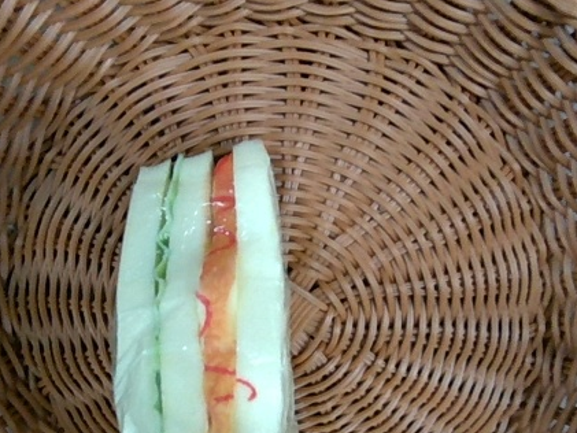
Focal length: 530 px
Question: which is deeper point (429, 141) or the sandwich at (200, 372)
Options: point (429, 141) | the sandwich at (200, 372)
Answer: point (429, 141)

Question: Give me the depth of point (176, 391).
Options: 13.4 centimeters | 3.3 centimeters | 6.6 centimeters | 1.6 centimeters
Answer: 13.4 centimeters

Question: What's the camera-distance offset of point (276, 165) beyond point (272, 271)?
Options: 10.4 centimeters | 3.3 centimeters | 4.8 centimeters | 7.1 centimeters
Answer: 4.8 centimeters

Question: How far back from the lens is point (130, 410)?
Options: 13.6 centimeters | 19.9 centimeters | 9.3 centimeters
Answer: 13.6 centimeters

